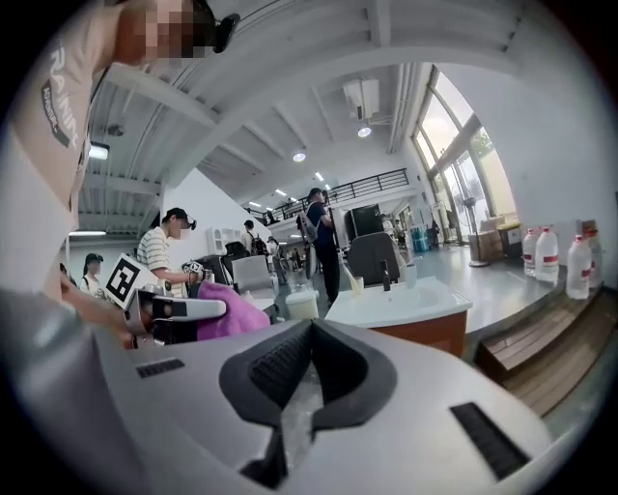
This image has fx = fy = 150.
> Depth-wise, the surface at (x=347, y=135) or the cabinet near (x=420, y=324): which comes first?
That would be the cabinet near (x=420, y=324).
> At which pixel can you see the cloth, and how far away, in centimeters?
(x=232, y=317), 18cm
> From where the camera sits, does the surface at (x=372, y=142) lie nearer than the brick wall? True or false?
I can't tell, because I don't see any brick wall.
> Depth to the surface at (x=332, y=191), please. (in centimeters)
Around 676cm.
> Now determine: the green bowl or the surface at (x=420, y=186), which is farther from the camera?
This photo doesn't show any green bowl.
